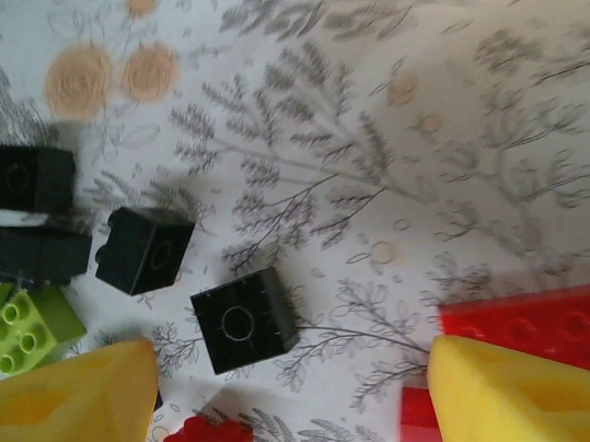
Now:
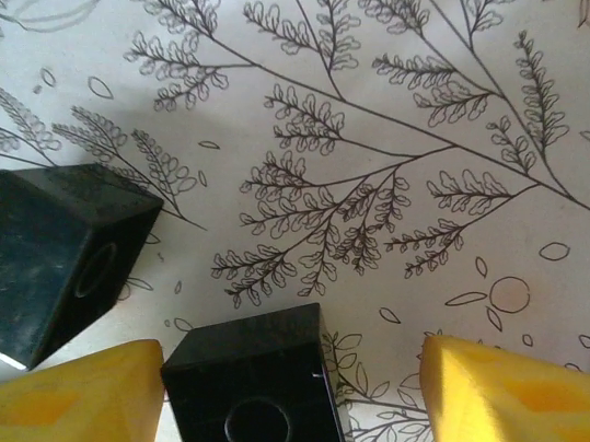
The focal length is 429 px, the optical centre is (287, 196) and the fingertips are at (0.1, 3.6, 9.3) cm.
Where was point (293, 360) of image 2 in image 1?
[251, 286]
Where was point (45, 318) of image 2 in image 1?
[137, 269]
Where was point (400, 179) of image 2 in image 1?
[311, 196]
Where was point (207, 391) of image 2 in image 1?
[212, 306]
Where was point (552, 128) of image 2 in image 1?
[386, 157]
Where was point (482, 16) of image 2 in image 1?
[340, 107]
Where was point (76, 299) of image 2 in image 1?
[152, 268]
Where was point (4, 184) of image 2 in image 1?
[118, 212]
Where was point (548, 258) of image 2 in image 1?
[399, 229]
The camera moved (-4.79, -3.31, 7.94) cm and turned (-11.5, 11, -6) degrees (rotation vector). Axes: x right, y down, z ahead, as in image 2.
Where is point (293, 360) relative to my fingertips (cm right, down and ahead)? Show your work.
In image 1: (251, 286)
Lens distortion: small
Corrected for the turn = (251, 286) rotated by (11.5, -11, 6) degrees = (162, 191)
Parallax in y = 191 - 360 = -169 px
Pixels from centre = 191 - 196 = -5 px
Depth = (focal length * move down - pixels from centre * move ahead) / parallax = (429 * (-3.31) - (-5) * 7.94) / (-169) = (-1419.99 - (-39.7)) / (-169) = -1380.29 / (-169) = 8.2 cm
Right of the camera = (x - centre x) * depth / focal length = (293 - 287) * 8.2 / 429 = 0.1 cm
Down from the camera = (y - centre y) * depth / focal length = (360 - 196) * 8.2 / 429 = 3.1 cm
From the fingertips = (right, down, depth) - fingertips = (0.1, 3.1, 8.2) - (0.1, 3.6, 9.3) = (0.0, -0.5, -1.1) cm
If I closed now, would that point be between the fingertips? yes
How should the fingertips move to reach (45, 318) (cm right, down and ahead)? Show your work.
In image 1: (137, 269)
Lens distortion: small
Corrected for the turn = (137, 269) rotated by (11.5, -11, 6) degrees = (36, 163)
Parallax in y = 163 - 318 = -155 px
Pixels from centre = 163 - 196 = -33 px
Depth = (focal length * move down - pixels from centre * move ahead) / parallax = (429 * (-3.31) - (-33) * 7.94) / (-155) = (-1419.99 - (-262.02)) / (-155) = -1157.97 / (-155) = 7.5 cm
Right of the camera = (x - centre x) * depth / focal length = (45 - 287) * 7.5 / 429 = -4.2 cm
Down from the camera = (y - centre y) * depth / focal length = (318 - 196) * 7.5 / 429 = 2.1 cm
From the fingertips = (right, down, depth) - fingertips = (-4.2, 2.1, 7.5) - (0.1, 3.6, 9.3) = (-4.3, -1.5, -1.8) cm
If I closed now, would that point be between the fingertips? no
